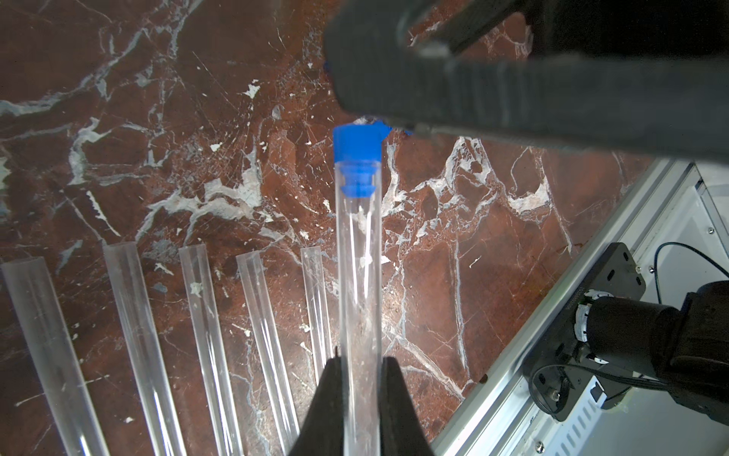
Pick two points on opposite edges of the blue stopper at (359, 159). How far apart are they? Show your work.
Real size ≈ 1.4 cm
Edges: (334, 159), (381, 159)
Size in the image = 381 − 334 = 47 px
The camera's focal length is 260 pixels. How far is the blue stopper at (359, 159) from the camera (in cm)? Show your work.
Depth = focal length × real size / size in the image = 260 × 1.4 / 47 = 7.7 cm
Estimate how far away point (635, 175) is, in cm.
34.1
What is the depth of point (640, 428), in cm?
30.8
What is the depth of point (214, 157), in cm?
18.6
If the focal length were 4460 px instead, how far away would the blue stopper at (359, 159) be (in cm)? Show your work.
Depth = focal length × real size / size in the image = 4460 × 1.4 / 47 = 132.9 cm
